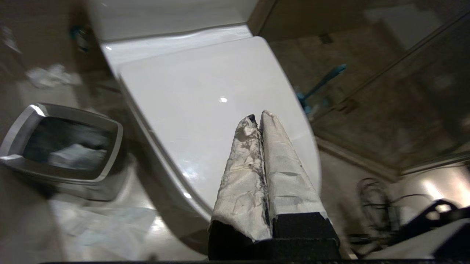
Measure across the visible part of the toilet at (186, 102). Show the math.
True size ≈ 39.6 cm
Endpoints: (137, 124), (279, 64)
Apparent size = sqrt((279 - 137)^2 + (124 - 64)^2) = 154 px
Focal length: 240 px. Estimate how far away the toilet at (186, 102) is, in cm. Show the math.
Depth = focal length * true size / apparent size = 240 * 39.6 / 154 = 61.7 cm
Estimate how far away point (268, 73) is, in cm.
63.1
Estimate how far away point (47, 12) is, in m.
0.738
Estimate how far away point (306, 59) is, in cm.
94.3
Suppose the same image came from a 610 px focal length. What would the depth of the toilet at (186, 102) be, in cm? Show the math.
Depth = focal length * true size / apparent size = 610 * 39.6 / 154 = 156.9 cm
